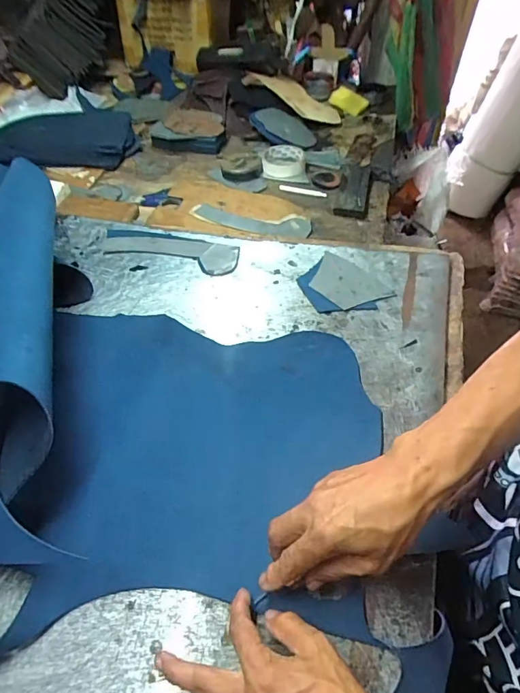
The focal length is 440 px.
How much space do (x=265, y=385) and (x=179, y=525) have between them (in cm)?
18.0

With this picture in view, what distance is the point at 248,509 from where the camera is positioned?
17.34 inches

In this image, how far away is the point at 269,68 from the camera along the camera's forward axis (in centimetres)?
104.7

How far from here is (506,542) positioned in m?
0.408

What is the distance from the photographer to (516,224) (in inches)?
75.09

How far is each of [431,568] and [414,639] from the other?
5.7 cm

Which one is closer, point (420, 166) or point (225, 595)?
point (225, 595)

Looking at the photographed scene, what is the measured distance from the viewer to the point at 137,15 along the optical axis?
3.504 feet

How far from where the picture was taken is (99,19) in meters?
1.049

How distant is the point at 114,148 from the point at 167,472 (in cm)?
71.6

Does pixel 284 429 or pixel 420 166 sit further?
pixel 420 166

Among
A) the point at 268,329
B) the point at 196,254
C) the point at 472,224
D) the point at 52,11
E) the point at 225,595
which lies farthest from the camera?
the point at 472,224

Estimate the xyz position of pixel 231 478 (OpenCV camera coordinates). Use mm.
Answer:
(-29, 138, 461)

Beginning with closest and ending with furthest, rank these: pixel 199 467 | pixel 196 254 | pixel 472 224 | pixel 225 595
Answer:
pixel 225 595 < pixel 199 467 < pixel 196 254 < pixel 472 224

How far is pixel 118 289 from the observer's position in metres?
0.646

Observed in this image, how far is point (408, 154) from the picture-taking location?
114.3cm

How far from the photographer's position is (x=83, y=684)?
35.0 cm

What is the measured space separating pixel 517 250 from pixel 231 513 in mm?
1725

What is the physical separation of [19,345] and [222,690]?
323 millimetres

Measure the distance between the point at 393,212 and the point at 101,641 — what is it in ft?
3.801

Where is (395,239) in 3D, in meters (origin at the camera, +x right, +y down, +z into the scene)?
(0.317, -0.252, 1.039)

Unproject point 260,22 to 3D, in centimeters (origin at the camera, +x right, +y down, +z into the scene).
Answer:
(0.1, -91.7, 125.4)

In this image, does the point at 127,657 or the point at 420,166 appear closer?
the point at 127,657
